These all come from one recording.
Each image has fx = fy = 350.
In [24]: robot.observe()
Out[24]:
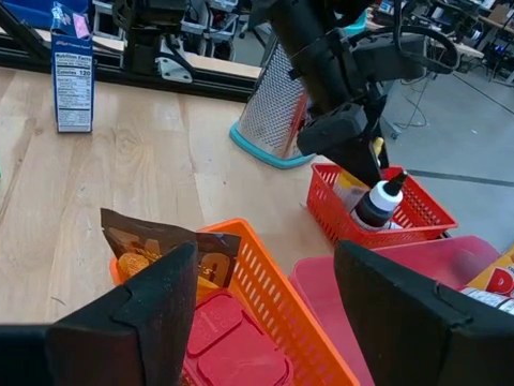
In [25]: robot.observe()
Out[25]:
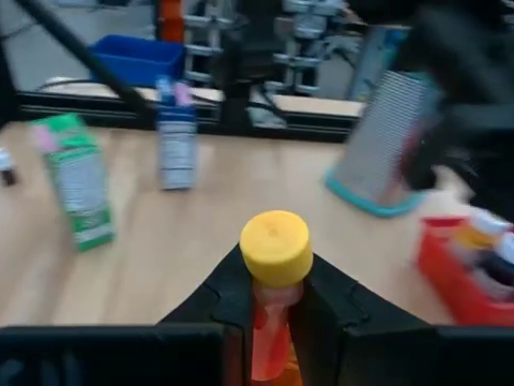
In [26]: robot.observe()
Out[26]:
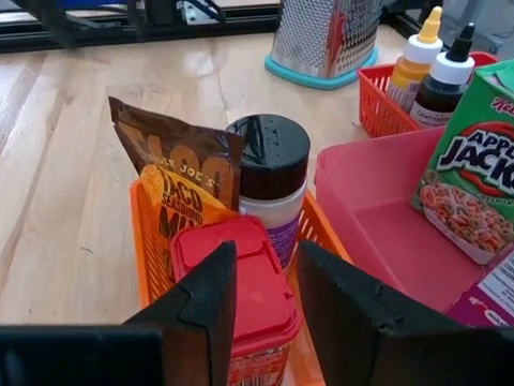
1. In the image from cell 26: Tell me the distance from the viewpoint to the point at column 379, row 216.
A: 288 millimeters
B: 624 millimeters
A
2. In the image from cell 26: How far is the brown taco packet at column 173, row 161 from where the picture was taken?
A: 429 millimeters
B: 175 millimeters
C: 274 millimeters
B
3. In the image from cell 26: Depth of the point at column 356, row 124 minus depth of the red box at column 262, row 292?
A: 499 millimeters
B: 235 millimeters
B
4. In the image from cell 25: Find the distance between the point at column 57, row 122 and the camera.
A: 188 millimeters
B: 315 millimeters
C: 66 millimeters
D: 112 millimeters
B
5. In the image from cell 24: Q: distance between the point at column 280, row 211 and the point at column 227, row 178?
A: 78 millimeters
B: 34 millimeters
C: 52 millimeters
A
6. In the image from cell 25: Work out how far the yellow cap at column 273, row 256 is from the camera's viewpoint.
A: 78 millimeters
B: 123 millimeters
A
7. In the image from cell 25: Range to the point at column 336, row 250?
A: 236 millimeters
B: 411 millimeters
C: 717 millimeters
B
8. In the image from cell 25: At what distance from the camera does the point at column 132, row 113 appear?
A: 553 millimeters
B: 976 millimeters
A
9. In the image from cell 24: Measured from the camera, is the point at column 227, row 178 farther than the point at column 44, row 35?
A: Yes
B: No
B
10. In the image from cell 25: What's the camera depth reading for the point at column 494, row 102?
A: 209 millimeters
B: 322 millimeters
A
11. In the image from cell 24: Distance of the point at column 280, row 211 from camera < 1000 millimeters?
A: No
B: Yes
B
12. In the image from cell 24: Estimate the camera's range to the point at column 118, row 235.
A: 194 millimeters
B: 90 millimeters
A
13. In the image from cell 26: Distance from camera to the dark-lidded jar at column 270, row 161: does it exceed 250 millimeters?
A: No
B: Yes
A
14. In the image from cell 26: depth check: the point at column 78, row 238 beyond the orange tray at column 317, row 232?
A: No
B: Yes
B
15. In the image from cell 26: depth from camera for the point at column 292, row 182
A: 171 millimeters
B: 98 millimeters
A
